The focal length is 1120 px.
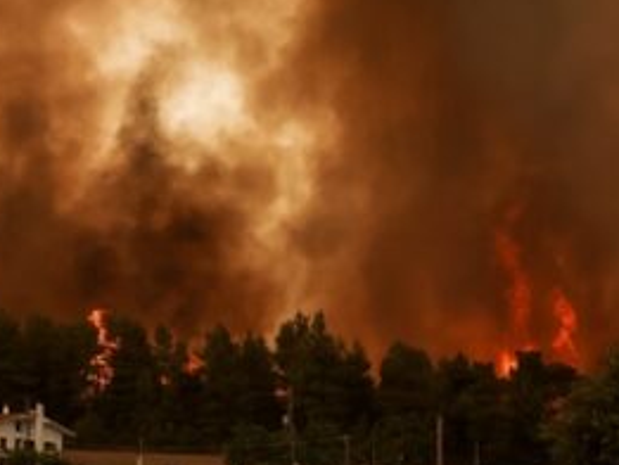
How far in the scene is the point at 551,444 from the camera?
27181 millimetres

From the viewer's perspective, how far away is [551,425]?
2733cm

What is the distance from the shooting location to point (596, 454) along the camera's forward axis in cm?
2613

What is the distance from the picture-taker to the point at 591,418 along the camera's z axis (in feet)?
85.1

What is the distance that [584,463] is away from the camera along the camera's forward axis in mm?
26199

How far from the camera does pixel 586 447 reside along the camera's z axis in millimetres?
26157
